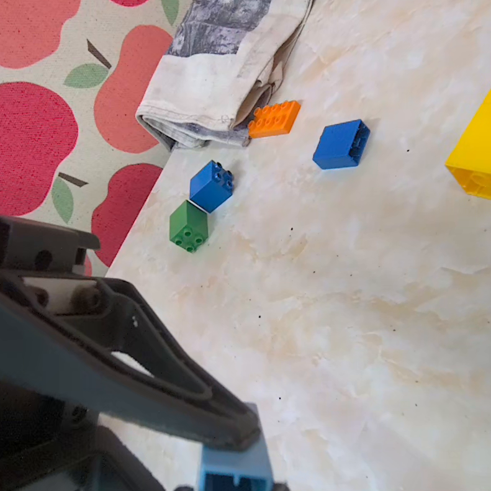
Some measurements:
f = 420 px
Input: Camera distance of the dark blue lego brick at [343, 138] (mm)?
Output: approx. 344 millimeters
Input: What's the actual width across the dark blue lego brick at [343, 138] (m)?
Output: approx. 0.037 meters
